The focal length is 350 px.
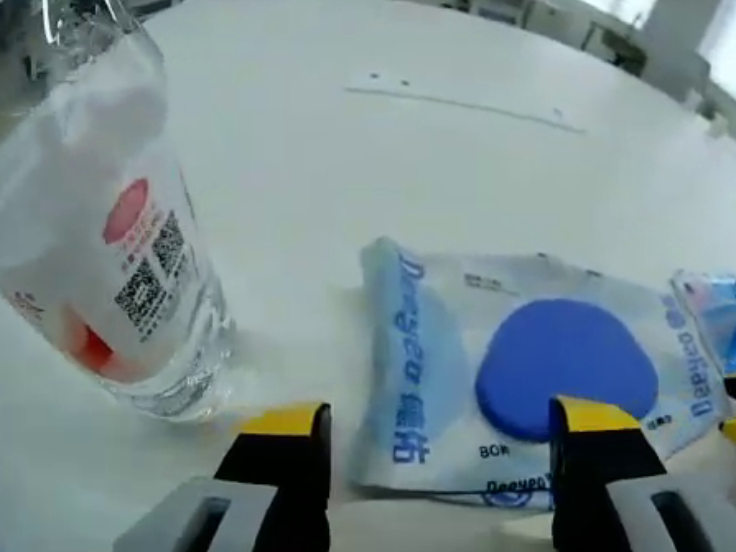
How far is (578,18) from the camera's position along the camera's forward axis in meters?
2.05

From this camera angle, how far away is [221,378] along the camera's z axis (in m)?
0.13

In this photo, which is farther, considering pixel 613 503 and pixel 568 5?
pixel 568 5

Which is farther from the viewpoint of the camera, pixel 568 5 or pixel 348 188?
pixel 568 5

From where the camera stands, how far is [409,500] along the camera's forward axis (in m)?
0.12

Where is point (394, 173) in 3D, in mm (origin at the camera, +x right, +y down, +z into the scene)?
(17, -69, 231)

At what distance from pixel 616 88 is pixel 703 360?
0.70 m

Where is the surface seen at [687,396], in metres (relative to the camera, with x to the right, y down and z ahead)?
(0.183, 0.077, 0.132)

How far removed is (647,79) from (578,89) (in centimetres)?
84.0

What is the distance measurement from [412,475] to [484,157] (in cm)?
23.6

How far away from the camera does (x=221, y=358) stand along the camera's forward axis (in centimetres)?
12.1

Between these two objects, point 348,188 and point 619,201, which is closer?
point 348,188

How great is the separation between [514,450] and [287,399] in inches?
3.80

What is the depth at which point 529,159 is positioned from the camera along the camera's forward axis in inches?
10.61

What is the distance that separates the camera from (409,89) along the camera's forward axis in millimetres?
314

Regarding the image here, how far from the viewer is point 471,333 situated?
0.15 meters

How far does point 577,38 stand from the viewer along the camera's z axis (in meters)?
2.19
